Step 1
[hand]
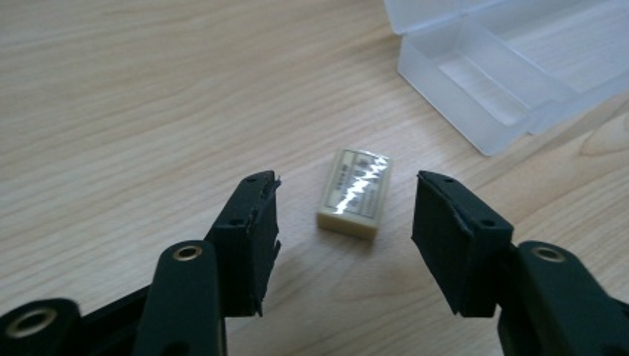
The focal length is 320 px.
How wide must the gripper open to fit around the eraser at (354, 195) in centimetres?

Around 2.2 centimeters

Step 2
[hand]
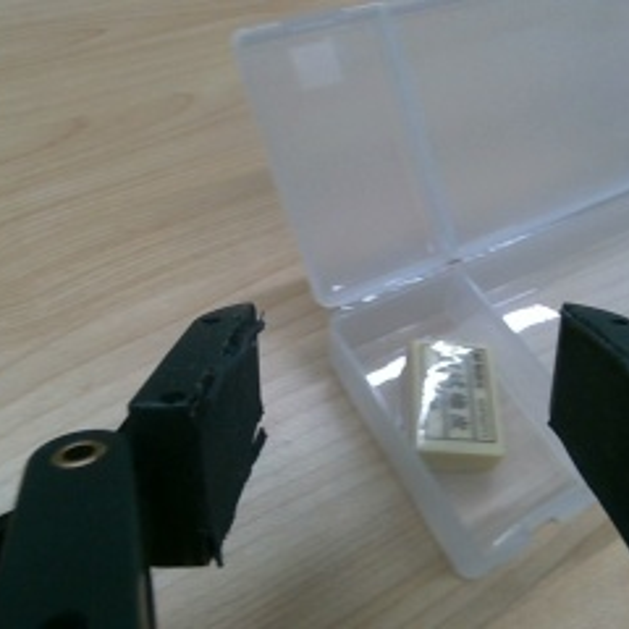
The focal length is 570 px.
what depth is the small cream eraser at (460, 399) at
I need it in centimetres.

Around 14.5 centimeters

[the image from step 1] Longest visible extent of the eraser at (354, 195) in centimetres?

Around 3.4 centimeters

